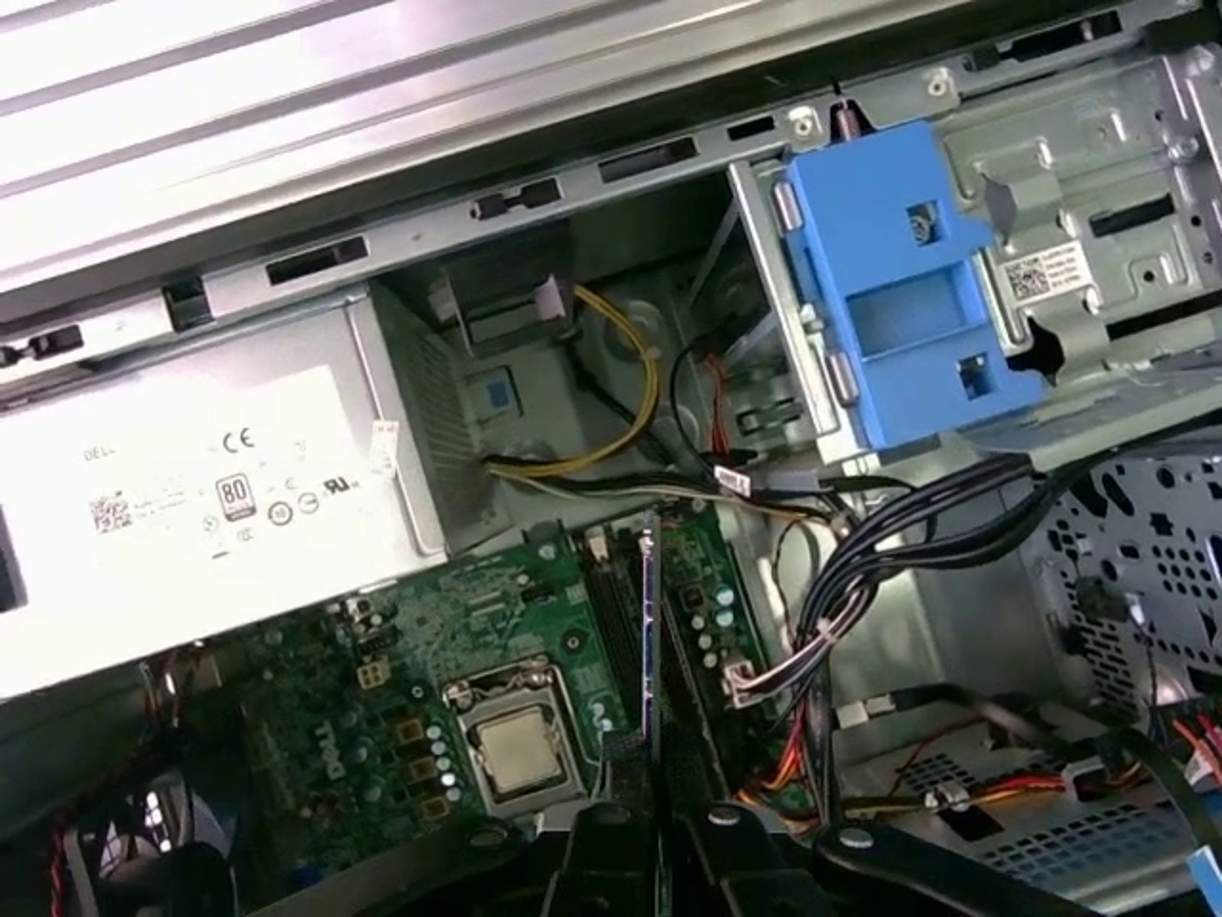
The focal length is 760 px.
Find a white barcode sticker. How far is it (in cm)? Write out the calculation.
Pixel: (1054, 272)
Edge pixels: (1008, 286), (1087, 261)
Span in pixels = √((1087 − 1008)² + (286 − 261)²) = 83 px
Real span ≈ 2.4 cm
Depth = focal length × real span ÷ span in pixels = 760 × 2.4 ÷ 83 = 22.0 cm
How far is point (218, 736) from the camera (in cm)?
28.1
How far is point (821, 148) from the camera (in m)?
0.202
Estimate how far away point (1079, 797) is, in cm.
27.4
